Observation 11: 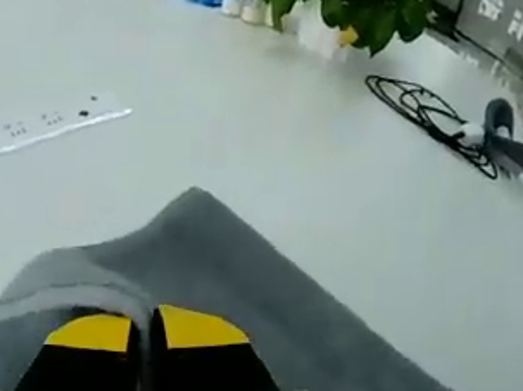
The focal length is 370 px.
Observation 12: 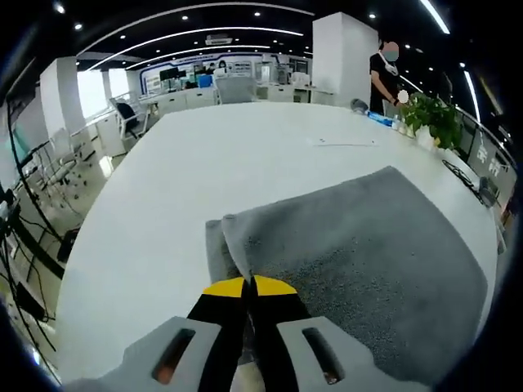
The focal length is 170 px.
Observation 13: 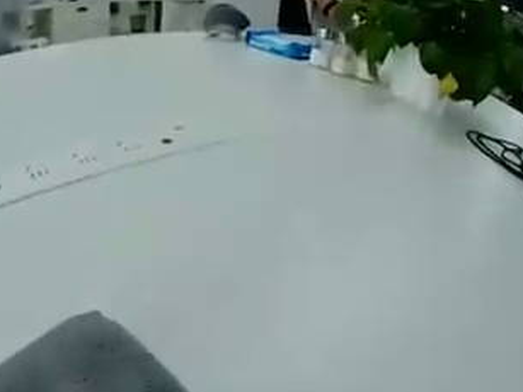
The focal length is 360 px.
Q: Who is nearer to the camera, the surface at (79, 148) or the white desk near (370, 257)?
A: The white desk near (370, 257).
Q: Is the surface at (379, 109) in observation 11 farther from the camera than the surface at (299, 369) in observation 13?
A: Yep.
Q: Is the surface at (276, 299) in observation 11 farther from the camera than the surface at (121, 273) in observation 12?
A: Yep.
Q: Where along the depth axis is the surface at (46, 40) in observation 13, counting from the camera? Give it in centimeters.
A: 194.6 cm.
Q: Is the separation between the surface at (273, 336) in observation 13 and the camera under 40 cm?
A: Yep.
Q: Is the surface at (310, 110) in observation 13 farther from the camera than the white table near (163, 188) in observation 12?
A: Yep.
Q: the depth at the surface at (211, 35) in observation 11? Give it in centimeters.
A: 57.5 cm.
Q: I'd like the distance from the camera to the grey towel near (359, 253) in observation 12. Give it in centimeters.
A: 13.1 cm.
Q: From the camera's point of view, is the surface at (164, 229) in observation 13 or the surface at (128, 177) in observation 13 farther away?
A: The surface at (128, 177) in observation 13.
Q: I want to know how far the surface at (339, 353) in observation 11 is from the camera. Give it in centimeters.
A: 22.0 cm.
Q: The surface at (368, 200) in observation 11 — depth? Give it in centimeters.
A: 38.4 cm.
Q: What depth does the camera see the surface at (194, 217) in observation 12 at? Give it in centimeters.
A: 18.5 cm.
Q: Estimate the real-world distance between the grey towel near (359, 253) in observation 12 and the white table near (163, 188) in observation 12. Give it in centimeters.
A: 25.9 cm.
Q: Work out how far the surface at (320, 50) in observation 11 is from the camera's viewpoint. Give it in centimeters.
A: 68.5 cm.
